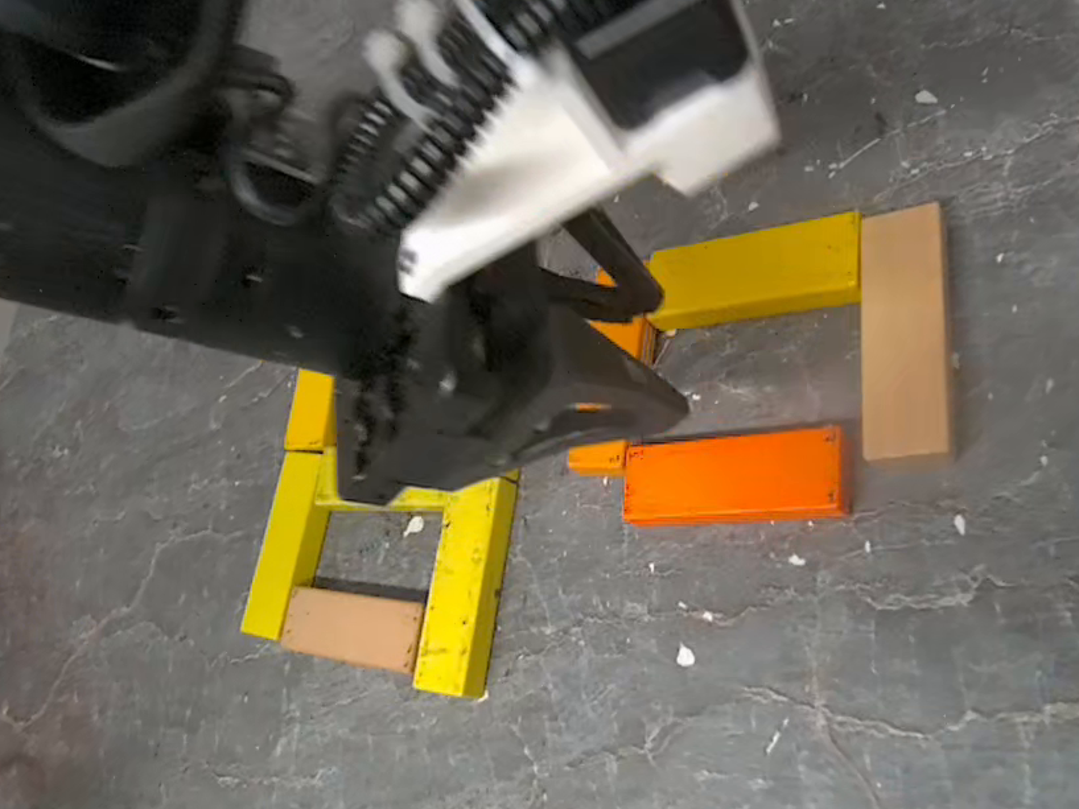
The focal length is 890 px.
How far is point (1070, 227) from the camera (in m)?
0.310
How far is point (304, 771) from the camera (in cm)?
42.3
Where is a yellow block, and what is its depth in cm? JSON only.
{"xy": [770, 271], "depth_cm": 34.9}
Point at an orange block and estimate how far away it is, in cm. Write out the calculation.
Position in the image: (753, 474)
Opposite edges: (625, 485), (844, 471)
Apparent size = sqrt((844 - 625)^2 + (485 - 471)^2) = 219 px
True size ≈ 8.8 cm
Depth = focal length * true size / apparent size = 890 * 8.8 / 219 = 35.8 cm
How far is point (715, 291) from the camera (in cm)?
36.0
